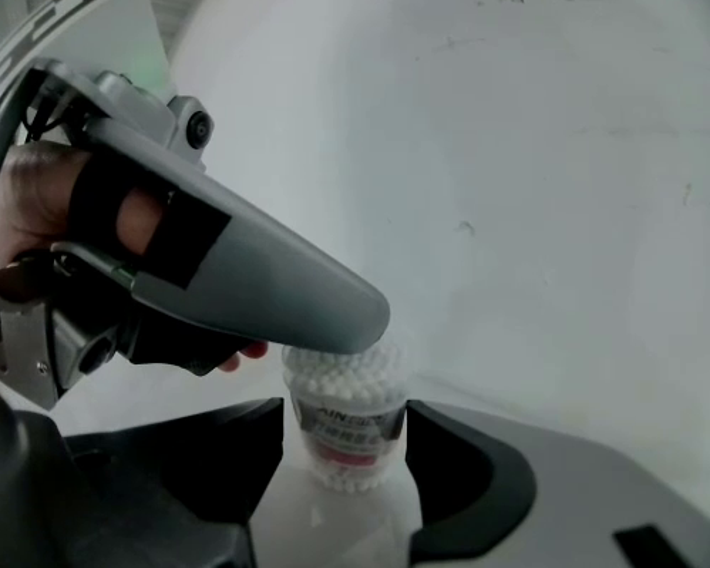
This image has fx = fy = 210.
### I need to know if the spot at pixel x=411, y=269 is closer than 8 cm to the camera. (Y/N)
N.

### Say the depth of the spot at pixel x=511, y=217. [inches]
4.7

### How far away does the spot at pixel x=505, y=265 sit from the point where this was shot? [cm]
12.8

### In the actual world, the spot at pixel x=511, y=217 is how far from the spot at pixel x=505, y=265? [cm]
3.1

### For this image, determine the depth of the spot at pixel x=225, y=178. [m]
0.341

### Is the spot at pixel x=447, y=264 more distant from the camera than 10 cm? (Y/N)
Y.

